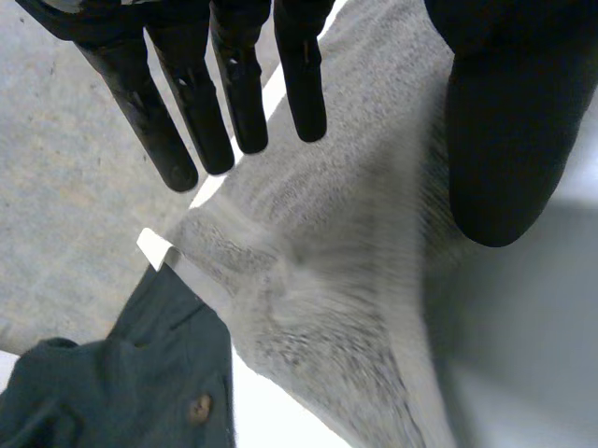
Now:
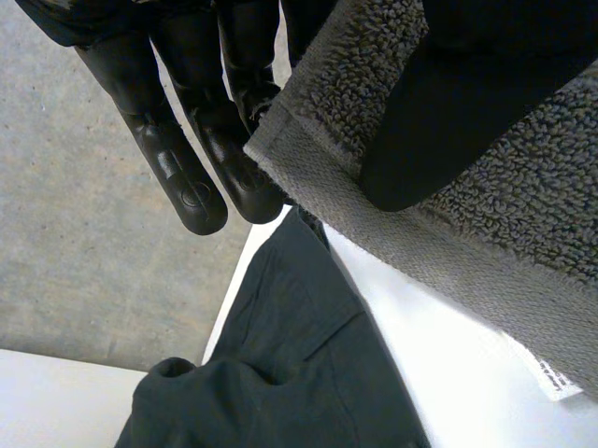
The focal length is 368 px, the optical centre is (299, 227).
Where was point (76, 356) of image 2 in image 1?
out of view
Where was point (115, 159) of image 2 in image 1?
[51, 151]
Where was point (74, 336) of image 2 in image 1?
out of view
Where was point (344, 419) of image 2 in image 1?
[183, 366]
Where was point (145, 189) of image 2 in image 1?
[75, 183]
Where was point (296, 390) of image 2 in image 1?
[157, 350]
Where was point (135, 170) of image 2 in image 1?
[68, 165]
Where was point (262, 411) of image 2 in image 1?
[128, 370]
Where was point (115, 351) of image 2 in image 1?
[8, 336]
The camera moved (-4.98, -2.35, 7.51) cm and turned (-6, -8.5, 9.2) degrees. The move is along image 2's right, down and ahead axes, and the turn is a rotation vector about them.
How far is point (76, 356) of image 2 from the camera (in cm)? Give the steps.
Same point in image 1: out of view, so can't triangulate
Depth ≈ 53.8 cm
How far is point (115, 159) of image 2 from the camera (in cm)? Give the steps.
Same point in image 1: (51, 151)
Lens distortion: small
With the camera's turn undone = (51, 151) rotated by (6, 8.5, -9.2) degrees = (108, 153)
Parallax in x = 108 − 115 = -7 px, too small to triangulate
Depth ≈ 49.4 cm
